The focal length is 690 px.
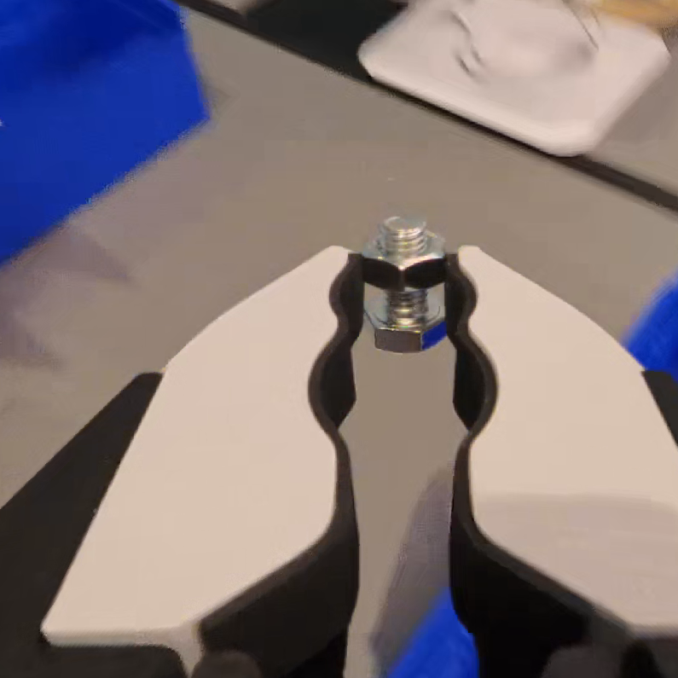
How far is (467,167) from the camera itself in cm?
50.5

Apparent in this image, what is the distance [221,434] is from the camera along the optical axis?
88mm

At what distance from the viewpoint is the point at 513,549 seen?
7.1 cm

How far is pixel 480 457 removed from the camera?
0.267 ft
